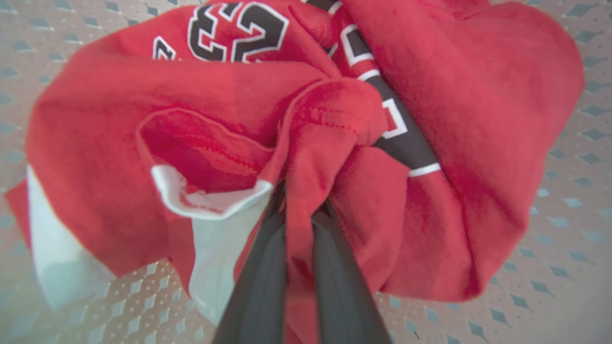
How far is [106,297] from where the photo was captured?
0.392 ft

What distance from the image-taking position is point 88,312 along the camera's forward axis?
4.29 inches

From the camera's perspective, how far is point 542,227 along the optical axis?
117mm

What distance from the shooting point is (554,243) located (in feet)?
0.36

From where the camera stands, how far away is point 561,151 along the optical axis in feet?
0.39

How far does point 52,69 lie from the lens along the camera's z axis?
4.13 inches

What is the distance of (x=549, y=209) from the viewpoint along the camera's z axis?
0.389 ft
